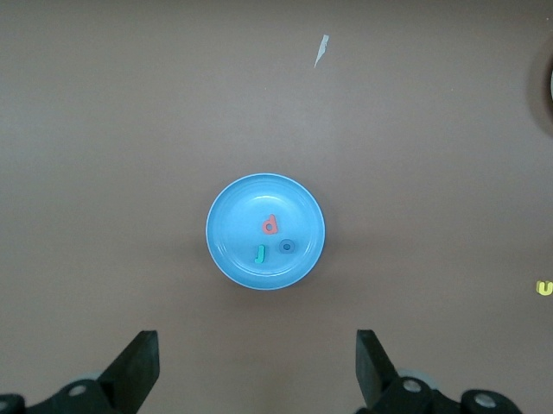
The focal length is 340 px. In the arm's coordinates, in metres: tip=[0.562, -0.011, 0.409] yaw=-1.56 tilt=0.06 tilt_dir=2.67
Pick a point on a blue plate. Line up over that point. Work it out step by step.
Blue plate: at (237, 211)
Going straight down, the gripper lands at: (280, 212)
Gap right in the image: about -0.074 m
Gap up in the image: about 0.002 m
Image right, in the arm's axes = (cos(yaw), sin(yaw)) = (cos(-1.56), sin(-1.56)) = (0.011, -1.000)
Image up, in the arm's axes = (-sin(yaw), cos(yaw)) = (1.000, 0.011)
Move = gap right * image right + gap up * image up = -0.074 * (0.011, -1.000) + 0.002 * (1.000, 0.011) = (0.001, 0.074) m
Target = tip + move = (0.562, -0.011) + (0.001, 0.074) = (0.563, 0.063) m
Distance to move = sqrt(0.001^2 + 0.074^2) = 0.074 m
Lined up to begin with (within 0.02 m)? 0.074 >= 0.02, so no
